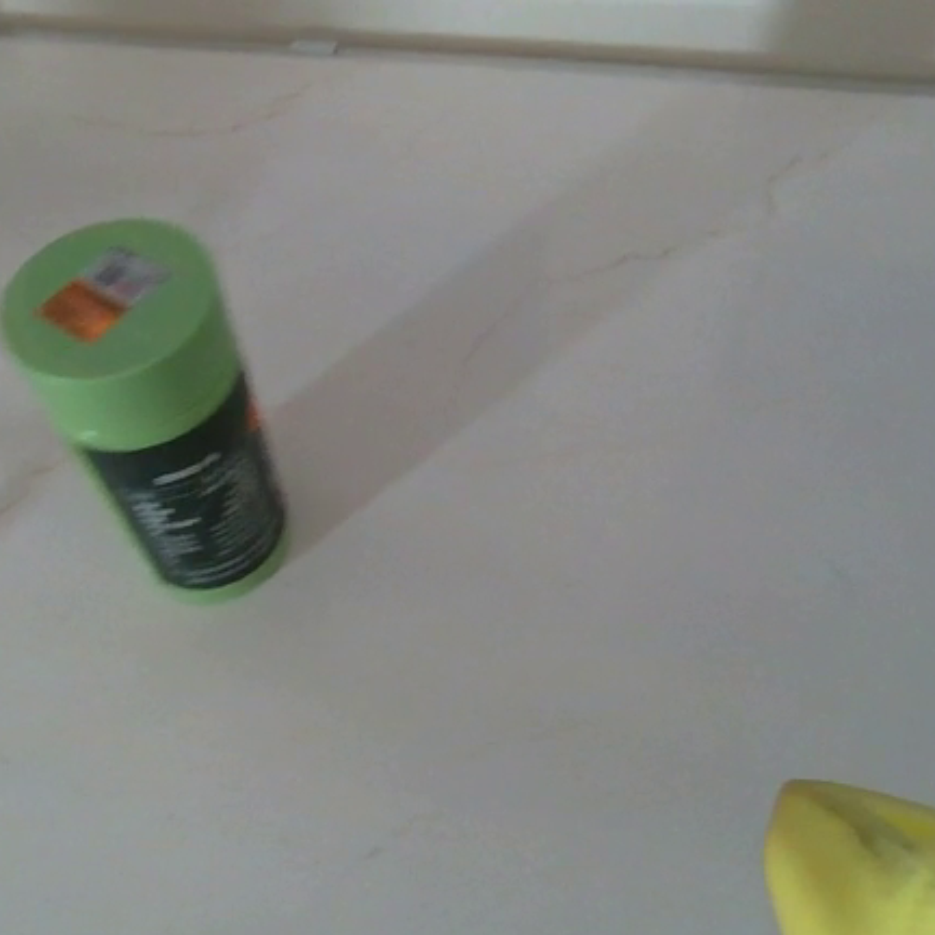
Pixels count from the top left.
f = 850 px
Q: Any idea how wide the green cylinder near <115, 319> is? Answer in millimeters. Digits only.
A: 44
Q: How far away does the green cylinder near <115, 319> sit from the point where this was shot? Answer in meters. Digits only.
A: 0.182
